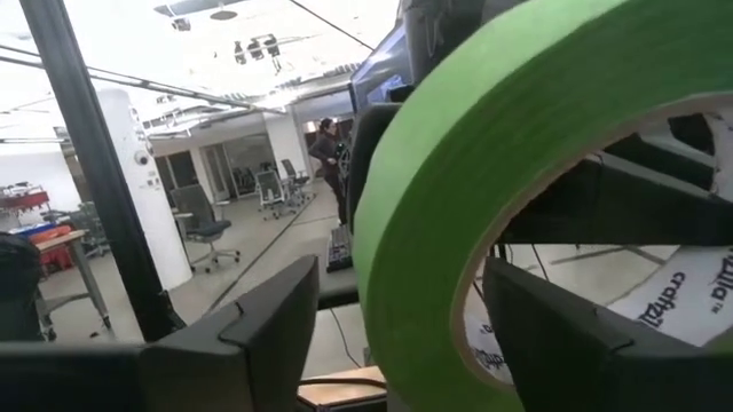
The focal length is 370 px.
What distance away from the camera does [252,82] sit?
178.86 inches

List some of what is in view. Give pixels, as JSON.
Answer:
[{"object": "green band", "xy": [503, 126]}]

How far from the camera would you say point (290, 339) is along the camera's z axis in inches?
3.10

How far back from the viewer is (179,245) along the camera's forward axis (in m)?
3.79

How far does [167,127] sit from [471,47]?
5.13 metres

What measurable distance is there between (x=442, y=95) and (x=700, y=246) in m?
0.10

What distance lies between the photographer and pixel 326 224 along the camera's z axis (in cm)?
480.9

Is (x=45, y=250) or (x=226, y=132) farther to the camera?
(x=226, y=132)

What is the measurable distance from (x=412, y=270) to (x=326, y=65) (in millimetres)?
4987

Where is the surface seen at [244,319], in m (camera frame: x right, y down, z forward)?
(-0.022, 0.020, 0.067)

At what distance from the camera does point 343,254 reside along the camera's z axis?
3.801 feet

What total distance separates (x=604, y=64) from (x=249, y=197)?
16.616ft

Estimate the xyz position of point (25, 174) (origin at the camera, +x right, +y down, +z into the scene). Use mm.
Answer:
(-3592, -344, 3869)

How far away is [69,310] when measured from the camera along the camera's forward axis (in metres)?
3.65

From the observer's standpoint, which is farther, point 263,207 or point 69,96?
point 263,207

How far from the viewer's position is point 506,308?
88mm

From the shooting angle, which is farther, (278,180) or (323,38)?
(278,180)

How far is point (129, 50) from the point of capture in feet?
11.85
